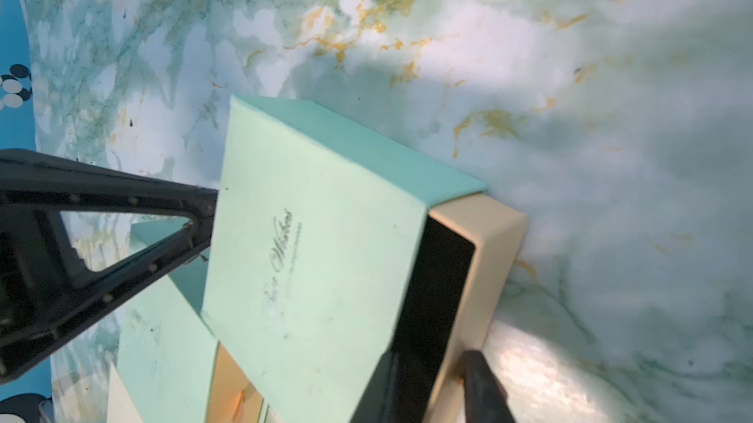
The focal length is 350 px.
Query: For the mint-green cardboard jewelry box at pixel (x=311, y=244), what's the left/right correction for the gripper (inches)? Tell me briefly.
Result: Looks like 1.4 in left.
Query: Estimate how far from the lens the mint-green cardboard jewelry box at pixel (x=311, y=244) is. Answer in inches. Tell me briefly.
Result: Roughly 4.3 in from the viewpoint.
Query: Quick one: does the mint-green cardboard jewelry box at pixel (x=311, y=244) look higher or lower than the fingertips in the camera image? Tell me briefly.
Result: The mint-green cardboard jewelry box at pixel (x=311, y=244) is higher in the camera image.
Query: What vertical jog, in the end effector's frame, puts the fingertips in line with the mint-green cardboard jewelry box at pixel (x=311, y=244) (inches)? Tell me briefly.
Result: Go 0.8 in up.
